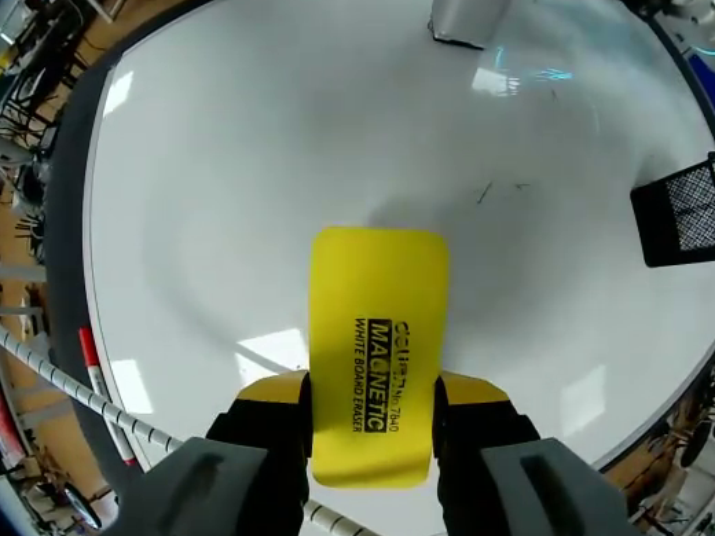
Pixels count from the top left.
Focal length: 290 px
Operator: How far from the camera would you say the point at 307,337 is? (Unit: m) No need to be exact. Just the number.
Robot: 0.17
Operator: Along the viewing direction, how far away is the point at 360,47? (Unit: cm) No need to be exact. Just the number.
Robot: 18
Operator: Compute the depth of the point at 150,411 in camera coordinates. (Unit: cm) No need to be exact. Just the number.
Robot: 17
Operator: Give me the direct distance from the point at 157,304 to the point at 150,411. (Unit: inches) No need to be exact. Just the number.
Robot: 4
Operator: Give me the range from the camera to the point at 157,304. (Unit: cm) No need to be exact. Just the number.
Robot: 18
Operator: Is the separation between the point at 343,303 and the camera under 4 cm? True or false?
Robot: False
